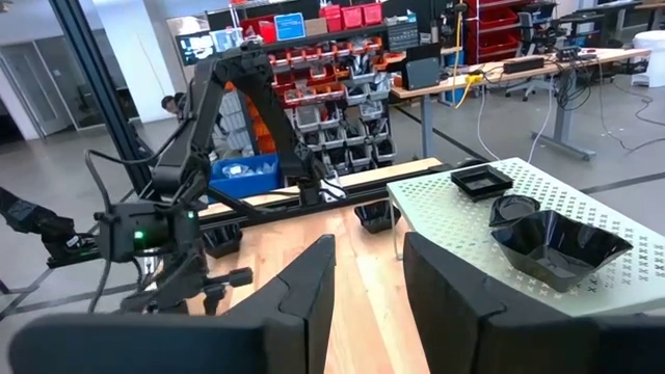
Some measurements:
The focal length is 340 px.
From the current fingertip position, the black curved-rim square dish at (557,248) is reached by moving 22.5 centimetres to the right, 12.7 centimetres down and 21.1 centimetres forward.
